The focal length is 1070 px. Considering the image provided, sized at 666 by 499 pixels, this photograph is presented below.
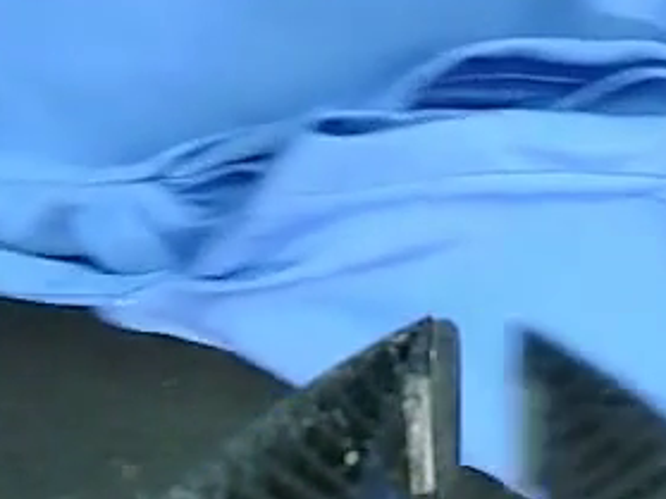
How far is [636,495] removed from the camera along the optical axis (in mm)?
100

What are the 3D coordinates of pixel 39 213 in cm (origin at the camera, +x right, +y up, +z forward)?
(-5.0, 0.7, 20.1)

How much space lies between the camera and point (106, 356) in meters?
0.231

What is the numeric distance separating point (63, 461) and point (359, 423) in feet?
0.452

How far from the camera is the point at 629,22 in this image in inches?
6.83

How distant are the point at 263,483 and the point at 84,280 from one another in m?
0.102

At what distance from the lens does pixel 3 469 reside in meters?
0.243

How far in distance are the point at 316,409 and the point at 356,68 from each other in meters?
0.086

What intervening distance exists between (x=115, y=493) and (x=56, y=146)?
79 millimetres

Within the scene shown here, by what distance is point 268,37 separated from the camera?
0.628ft

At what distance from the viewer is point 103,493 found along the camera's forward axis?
0.790ft

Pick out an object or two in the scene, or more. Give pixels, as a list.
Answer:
- blue shirt [526,199]

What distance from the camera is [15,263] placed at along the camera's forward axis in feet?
0.672

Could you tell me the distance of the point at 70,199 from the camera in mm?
198

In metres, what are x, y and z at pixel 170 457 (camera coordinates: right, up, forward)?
(-0.033, -0.043, 0.236)
